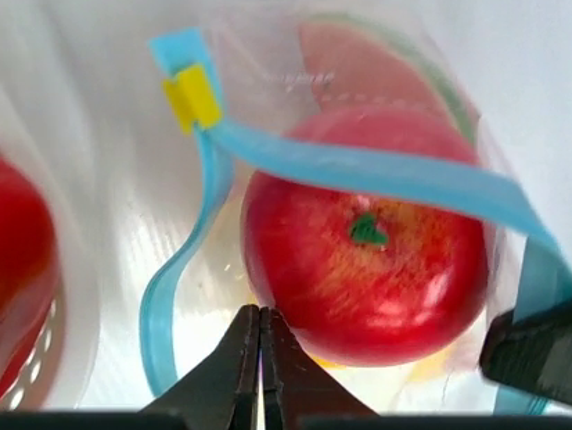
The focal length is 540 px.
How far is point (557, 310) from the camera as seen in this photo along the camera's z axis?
0.117m

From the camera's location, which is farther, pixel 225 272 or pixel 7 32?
pixel 225 272

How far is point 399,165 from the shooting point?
0.397ft

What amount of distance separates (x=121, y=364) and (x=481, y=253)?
0.186 metres

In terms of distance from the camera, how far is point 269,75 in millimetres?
262

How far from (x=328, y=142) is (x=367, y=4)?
0.531 feet

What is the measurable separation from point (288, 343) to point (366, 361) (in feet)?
0.126

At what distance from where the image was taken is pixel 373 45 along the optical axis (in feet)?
0.916

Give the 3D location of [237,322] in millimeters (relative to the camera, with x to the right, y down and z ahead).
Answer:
(-12, 26, 129)

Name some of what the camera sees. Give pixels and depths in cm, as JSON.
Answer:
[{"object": "apple", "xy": [366, 269], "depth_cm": 13.3}]

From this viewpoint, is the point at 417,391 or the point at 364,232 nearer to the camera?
the point at 364,232

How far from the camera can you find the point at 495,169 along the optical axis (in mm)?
325

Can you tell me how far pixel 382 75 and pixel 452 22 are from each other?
0.182ft

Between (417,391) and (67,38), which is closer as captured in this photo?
(67,38)

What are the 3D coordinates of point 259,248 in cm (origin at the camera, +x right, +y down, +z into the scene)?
(-0.7, 0.9, 14.4)

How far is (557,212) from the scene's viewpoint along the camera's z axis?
0.352 metres

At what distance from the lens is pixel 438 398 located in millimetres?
337

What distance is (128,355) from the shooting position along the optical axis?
10.12 inches
